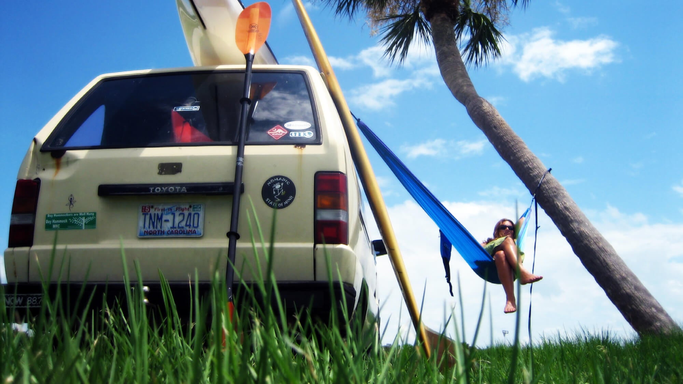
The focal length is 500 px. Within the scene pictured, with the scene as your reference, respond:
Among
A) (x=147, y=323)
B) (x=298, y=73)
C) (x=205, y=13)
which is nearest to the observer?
(x=147, y=323)

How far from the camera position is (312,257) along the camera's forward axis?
251 centimetres

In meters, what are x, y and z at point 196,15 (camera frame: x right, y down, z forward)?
(-1.09, -1.33, 3.76)

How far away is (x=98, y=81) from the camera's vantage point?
327cm

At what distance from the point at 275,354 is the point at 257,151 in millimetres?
1937

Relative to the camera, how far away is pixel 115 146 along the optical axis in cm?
281

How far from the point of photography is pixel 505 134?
696 centimetres

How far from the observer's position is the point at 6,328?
1.04m

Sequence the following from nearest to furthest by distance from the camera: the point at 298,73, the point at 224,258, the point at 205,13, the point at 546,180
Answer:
the point at 224,258, the point at 298,73, the point at 205,13, the point at 546,180

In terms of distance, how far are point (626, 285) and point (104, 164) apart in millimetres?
5484

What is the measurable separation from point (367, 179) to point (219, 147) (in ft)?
3.75

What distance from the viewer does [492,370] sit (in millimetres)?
1517

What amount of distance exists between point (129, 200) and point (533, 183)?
5164 mm

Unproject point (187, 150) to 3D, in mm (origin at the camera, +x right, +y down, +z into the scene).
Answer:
(-833, -228, 2725)

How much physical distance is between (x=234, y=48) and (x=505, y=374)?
2.96m

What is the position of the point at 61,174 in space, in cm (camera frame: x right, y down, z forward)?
(-154, -9, 277)

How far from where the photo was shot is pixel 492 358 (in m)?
1.53

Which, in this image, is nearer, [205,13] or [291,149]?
[291,149]

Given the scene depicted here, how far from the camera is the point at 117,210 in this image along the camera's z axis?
2678mm

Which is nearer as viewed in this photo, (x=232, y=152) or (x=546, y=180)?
(x=232, y=152)

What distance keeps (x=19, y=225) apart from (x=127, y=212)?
1.99 feet

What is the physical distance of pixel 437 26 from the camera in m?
9.20
